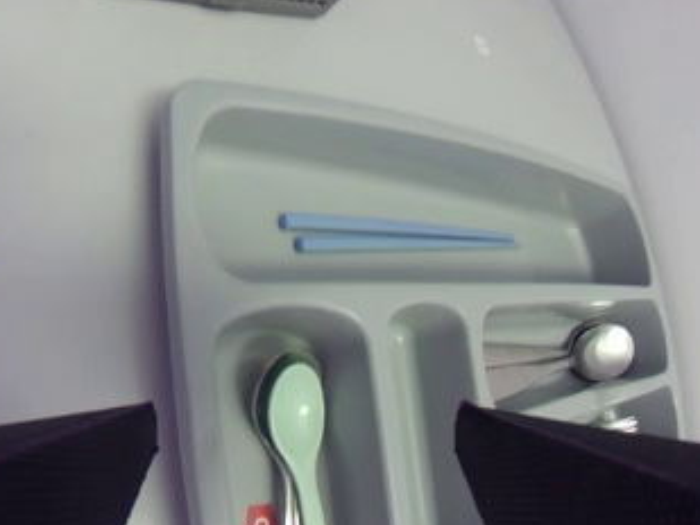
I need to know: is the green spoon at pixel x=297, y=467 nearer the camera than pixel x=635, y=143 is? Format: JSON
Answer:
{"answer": true}
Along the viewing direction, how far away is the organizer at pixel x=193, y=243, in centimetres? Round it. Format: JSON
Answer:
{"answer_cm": 16}
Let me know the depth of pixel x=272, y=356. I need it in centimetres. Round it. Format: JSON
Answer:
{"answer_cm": 19}
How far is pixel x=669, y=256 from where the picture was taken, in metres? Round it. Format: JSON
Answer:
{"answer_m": 0.53}
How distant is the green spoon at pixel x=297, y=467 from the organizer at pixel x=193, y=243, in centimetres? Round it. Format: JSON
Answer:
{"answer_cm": 9}
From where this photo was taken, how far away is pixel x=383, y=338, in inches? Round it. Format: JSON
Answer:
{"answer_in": 7}
